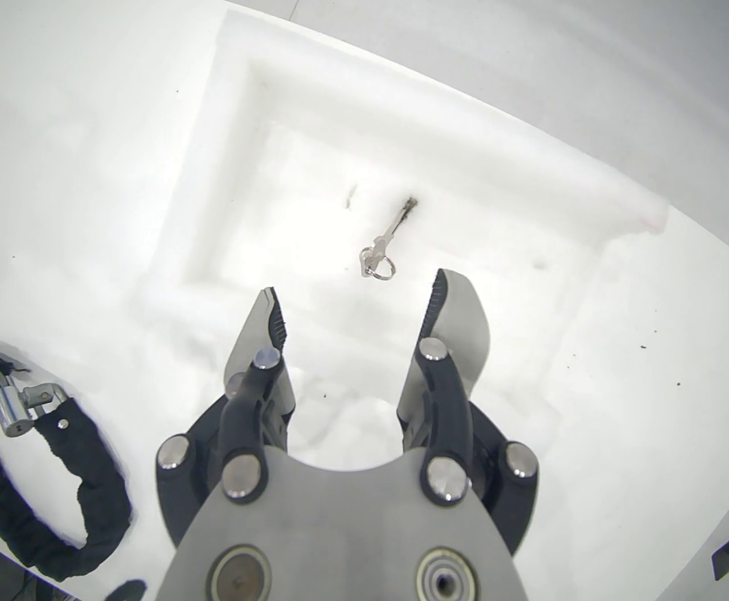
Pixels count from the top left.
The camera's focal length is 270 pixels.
[INFO] camera distance the key at column 385, row 238 minus the shallow white foam tray at column 227, row 142: 3.0cm
[INFO] 3D dist the shallow white foam tray at column 227, row 142 to the key at column 385, row 238: 9.9cm
[INFO] the spot at column 93, row 534 → the spot at column 69, row 143 length: 32.0cm
